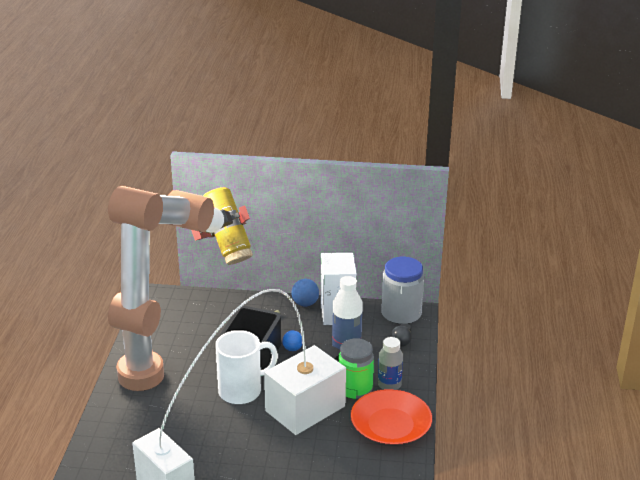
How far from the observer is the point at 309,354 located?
189.3cm

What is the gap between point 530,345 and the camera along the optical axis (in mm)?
3452

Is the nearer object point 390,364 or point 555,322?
point 390,364

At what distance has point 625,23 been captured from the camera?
15.299 ft

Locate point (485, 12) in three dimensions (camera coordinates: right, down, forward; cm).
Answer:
(81.5, -112.1, 522.3)

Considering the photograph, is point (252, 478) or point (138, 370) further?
point (138, 370)

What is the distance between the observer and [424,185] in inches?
96.59

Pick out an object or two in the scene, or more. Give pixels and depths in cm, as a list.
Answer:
- bottle [390,365]: 192.1 cm

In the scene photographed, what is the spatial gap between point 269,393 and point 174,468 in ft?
0.868

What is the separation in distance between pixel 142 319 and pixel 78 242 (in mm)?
2190

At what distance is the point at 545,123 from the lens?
4.855 metres

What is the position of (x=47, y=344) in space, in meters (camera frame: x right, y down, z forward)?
(-0.884, 0.339, 3.440)

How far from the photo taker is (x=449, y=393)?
3.246 metres

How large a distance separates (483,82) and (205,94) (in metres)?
1.370

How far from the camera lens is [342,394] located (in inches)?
74.49

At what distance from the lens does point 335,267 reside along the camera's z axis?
2077 mm

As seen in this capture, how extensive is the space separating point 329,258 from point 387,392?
12.60 inches

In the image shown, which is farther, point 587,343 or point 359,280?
point 587,343
